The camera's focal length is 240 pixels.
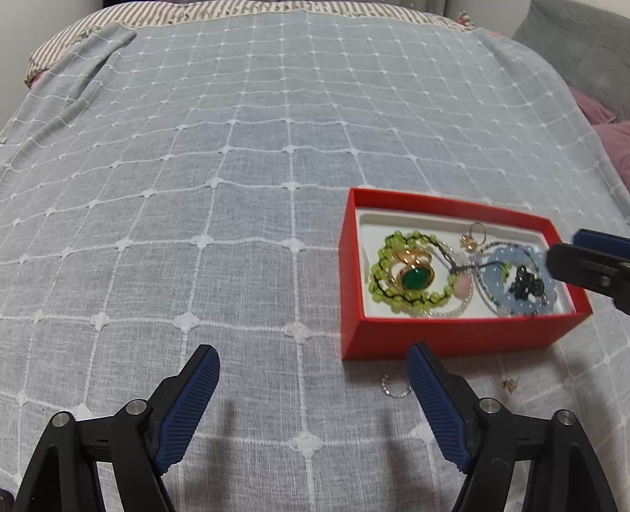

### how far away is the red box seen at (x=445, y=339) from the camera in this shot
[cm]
13.6 cm

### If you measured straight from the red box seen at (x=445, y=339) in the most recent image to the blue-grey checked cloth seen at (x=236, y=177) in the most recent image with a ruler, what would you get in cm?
21.1 cm

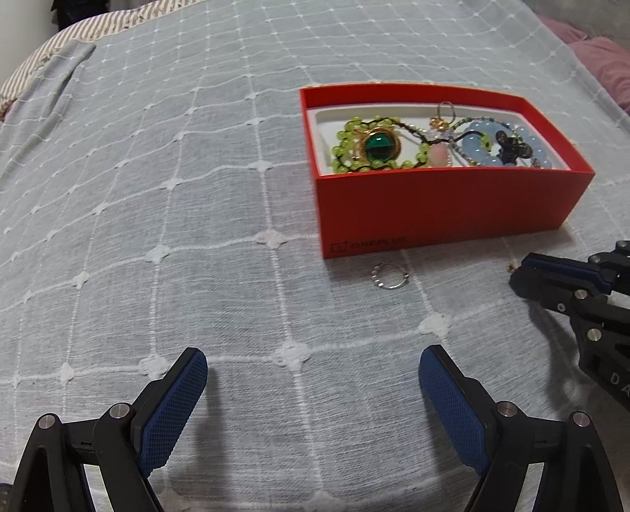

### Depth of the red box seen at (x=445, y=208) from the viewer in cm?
12.7 cm

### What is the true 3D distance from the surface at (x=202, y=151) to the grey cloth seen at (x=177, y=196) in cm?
5.1 cm

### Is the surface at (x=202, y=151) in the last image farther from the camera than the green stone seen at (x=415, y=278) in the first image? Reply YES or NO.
YES

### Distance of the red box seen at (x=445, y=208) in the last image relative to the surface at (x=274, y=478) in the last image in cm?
14.6 cm

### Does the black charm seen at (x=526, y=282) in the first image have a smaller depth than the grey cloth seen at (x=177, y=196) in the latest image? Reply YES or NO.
YES

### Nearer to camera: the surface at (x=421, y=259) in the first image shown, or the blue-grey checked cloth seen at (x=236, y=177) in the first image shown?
The surface at (x=421, y=259) in the first image shown

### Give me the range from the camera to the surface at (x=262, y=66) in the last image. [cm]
30.0 cm

